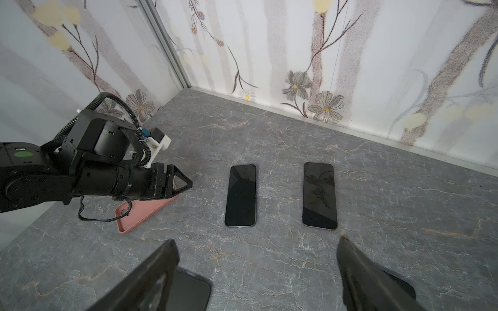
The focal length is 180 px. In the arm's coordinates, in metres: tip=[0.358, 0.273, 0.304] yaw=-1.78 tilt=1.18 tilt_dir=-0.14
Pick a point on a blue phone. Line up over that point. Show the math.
Blue phone: at (240, 195)
Going straight down, the gripper lands at: (280, 291)
Error right in the picture ~ -0.075 m
Error up in the picture ~ 0.172 m
Picture right, in the arm's axes = (cos(yaw), sin(yaw)) = (cos(-1.78), sin(-1.78)) = (-0.208, -0.978)
Picture up, in the arm's axes = (-sin(yaw), cos(yaw)) = (0.978, -0.208)
Move = error right * picture right + error up * picture up = -0.075 * (-0.208, -0.978) + 0.172 * (0.978, -0.208) = (0.184, 0.038) m
Target = tip + move = (0.358, 0.273) + (0.184, 0.038) = (0.542, 0.311) m
Length of the move = sqrt(0.184**2 + 0.038**2) = 0.188 m
Lined up before the move (within 0.02 m)? 0.188 >= 0.02, so no
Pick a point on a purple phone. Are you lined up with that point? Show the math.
Purple phone: at (319, 195)
Going straight down, the gripper lands at: (280, 291)
Error right in the picture ~ 0.104 m
Error up in the picture ~ 0.158 m
Picture right, in the arm's axes = (cos(yaw), sin(yaw)) = (cos(-1.78), sin(-1.78)) = (-0.208, -0.978)
Picture up, in the arm's axes = (-sin(yaw), cos(yaw)) = (0.978, -0.208)
Move = error right * picture right + error up * picture up = 0.104 * (-0.208, -0.978) + 0.158 * (0.978, -0.208) = (0.133, -0.135) m
Target = tip + move = (0.358, 0.273) + (0.133, -0.135) = (0.491, 0.138) m
Length of the move = sqrt(0.133**2 + (-0.135)**2) = 0.190 m
Lined up (within 0.02 m)? 0.190 >= 0.02, so no
